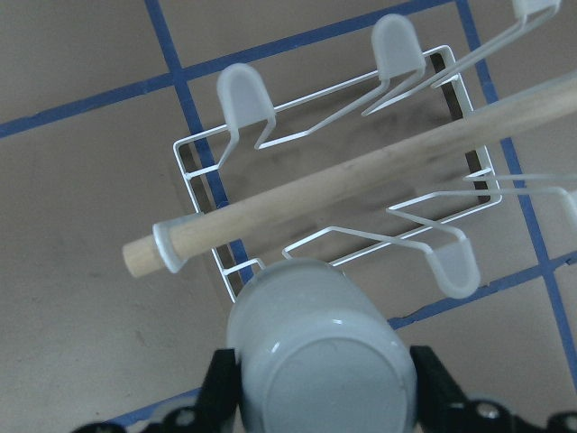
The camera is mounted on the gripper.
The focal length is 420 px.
which way in the cam pic up or down so the jaws face the wooden dowel seen at 550,101
Up
how far is the wooden dowel seen at 550,101 off the gripper centerline, left or right?
Right: 90 millimetres
What is the distance between the camera and the wooden dowel seen at 550,101?
Approximately 162 millimetres
